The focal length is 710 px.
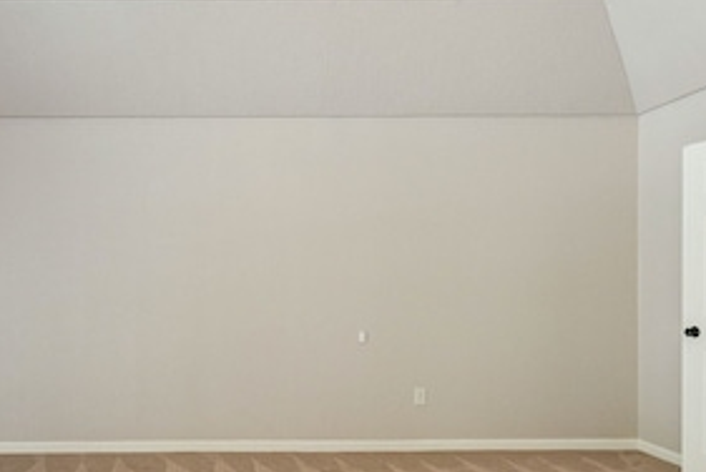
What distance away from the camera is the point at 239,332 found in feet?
19.0

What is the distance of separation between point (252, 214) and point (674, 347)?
3467mm

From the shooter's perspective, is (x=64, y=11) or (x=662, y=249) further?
(x=662, y=249)

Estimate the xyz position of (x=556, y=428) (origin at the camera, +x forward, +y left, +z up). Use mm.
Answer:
(6114, -1653, -1630)

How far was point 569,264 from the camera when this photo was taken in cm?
630

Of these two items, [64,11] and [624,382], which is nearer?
[64,11]

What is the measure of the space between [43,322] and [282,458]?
227 centimetres

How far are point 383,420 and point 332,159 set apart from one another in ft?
7.32

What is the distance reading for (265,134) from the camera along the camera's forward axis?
597 centimetres

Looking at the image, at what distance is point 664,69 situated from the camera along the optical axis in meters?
5.83

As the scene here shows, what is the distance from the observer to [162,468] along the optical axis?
4.99m

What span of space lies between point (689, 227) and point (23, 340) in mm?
5045

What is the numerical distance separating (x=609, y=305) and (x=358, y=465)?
257cm

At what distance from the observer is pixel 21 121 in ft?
18.4

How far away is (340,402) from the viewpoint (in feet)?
19.2

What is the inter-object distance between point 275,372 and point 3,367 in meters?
2.26

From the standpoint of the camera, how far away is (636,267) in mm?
6395

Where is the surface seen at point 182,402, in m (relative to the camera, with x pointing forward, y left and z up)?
(5.63, 1.43, -1.40)

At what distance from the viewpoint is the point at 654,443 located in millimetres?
6015

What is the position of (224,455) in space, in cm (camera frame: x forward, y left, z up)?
(544, 104, -177)
